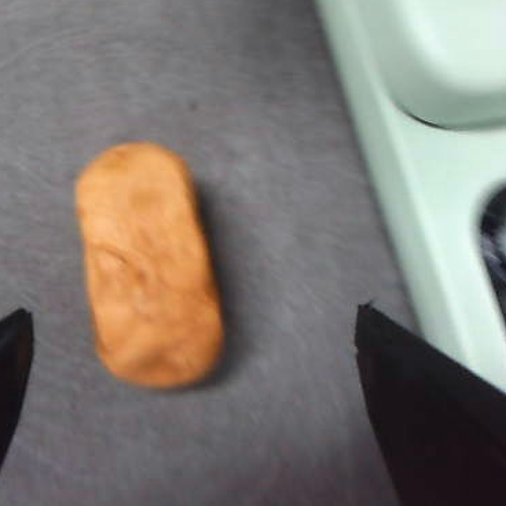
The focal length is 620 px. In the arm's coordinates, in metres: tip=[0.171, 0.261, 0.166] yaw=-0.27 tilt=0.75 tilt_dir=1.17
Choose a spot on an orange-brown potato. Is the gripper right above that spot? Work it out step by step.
Orange-brown potato: at (150, 261)
Spot straight below the gripper: (154, 370)
Error right in the picture ≈ -0.004 m
Error up in the picture ≈ 0.037 m
Picture right, in the arm's axes = (cos(yaw), sin(yaw)) = (cos(-0.27), sin(-0.27)) = (0.964, -0.267)
Picture up, in the arm's axes = (-sin(yaw), cos(yaw)) = (0.267, 0.964)
Move = error right × picture right + error up × picture up = -0.004 × (0.964, -0.267) + 0.037 × (0.267, 0.964) = (0.006, 0.037) m
Target = tip + move = (0.171, 0.261) + (0.006, 0.037) = (0.177, 0.298) m
Distance to move = √(0.006² + 0.037²) = 0.037 m
Lined up (within 0.02 m)? 0.037 ≥ 0.02, so no
